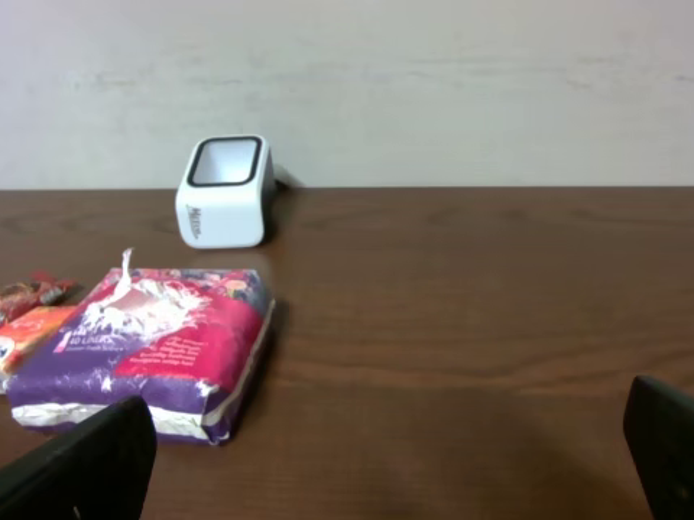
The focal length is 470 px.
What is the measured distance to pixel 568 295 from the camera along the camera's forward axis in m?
0.388

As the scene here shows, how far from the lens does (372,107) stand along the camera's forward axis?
561 mm

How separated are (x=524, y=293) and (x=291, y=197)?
12.91 inches

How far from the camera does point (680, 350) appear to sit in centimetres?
32.4

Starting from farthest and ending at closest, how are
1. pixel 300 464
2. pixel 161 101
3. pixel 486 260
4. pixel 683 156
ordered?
1. pixel 161 101
2. pixel 683 156
3. pixel 486 260
4. pixel 300 464

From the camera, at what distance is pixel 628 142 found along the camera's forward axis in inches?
20.77

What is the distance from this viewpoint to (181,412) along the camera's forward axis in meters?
0.273

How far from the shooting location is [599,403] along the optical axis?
0.291m

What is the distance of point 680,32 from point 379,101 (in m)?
0.325

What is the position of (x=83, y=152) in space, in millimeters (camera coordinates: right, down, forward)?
(-359, -147, 661)

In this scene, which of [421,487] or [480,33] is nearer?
[421,487]

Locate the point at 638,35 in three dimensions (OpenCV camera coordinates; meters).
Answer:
(0.307, -0.237, 0.469)

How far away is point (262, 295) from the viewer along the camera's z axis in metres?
0.345

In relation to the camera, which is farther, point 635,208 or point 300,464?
point 635,208

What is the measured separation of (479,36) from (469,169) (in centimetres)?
15.4

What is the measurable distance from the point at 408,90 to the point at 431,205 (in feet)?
0.450

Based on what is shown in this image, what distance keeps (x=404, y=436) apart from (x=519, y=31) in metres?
0.434

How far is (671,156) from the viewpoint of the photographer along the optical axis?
52.8 centimetres

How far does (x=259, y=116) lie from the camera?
591mm

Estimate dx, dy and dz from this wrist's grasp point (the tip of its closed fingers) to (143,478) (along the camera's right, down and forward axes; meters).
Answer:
(-0.045, 0.008, -0.001)

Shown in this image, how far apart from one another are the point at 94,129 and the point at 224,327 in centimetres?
47.2

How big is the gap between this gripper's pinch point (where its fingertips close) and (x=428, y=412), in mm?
218

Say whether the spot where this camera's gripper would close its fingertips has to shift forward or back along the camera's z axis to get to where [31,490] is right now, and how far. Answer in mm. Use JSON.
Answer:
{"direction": "back", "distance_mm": 30}

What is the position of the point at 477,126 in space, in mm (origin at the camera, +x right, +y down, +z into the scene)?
(157, -160, 550)

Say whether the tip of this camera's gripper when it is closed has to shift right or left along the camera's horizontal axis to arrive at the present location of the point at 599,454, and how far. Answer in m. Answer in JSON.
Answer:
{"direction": "right", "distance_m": 0.140}

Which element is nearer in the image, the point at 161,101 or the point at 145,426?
the point at 145,426

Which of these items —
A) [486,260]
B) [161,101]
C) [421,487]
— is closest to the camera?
[421,487]
